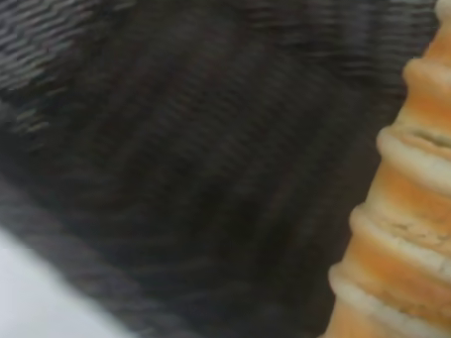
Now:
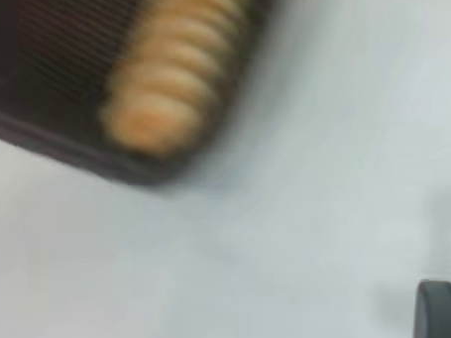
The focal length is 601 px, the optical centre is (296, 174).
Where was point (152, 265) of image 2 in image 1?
out of view
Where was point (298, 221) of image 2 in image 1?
out of view
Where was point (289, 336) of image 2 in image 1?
out of view
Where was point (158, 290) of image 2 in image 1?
out of view
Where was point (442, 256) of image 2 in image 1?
out of view
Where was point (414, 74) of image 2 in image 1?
out of view
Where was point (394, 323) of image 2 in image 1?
out of view
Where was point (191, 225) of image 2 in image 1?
out of view
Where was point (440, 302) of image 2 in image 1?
on the gripper
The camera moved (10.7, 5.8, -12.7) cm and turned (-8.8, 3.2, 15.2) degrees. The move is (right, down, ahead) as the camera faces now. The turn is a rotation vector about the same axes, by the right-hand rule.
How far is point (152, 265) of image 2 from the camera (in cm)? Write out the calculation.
Match in image 1: out of view, so can't triangulate
Estimated depth: about 43.1 cm
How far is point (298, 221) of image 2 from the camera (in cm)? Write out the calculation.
Match in image 1: out of view, so can't triangulate
Estimated depth: about 41.8 cm
